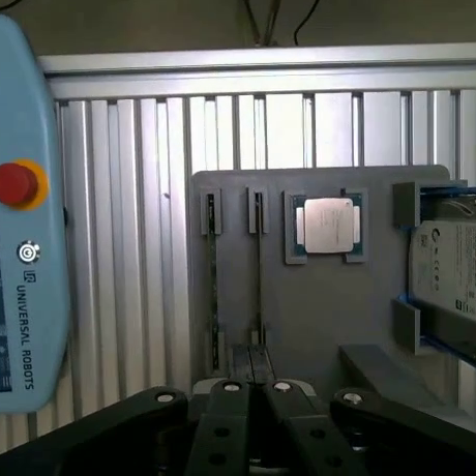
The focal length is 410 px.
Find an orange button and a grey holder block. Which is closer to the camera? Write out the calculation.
Orange button: pixel (15, 185), depth: about 27.3 cm
Grey holder block: pixel (406, 191), depth: about 30.1 cm
Compare the depths: 27.3 < 30.1
Closer: orange button
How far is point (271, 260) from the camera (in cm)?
32.8
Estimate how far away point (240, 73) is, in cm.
33.0
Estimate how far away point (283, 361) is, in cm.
33.0
